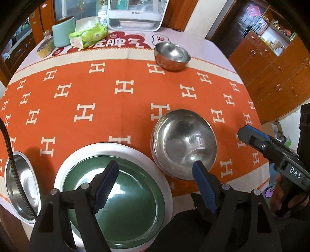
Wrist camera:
Is the point at 224,111 nearer than 60 cm to the camera or not? Write 1 for yes and 0 for no.
1
Which one is closer up, the point at 205,111 or the steel bowl seen at 184,145?
the steel bowl seen at 184,145
Estimate the camera's range to the orange cloth seen at 115,96.
approx. 25.9 cm
